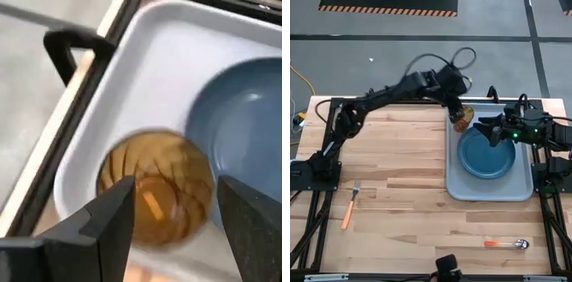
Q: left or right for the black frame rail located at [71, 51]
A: Left.
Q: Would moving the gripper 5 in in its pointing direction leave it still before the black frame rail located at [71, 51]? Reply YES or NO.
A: YES.
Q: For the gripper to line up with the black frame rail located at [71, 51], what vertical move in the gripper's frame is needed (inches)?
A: Up 2.1 in.
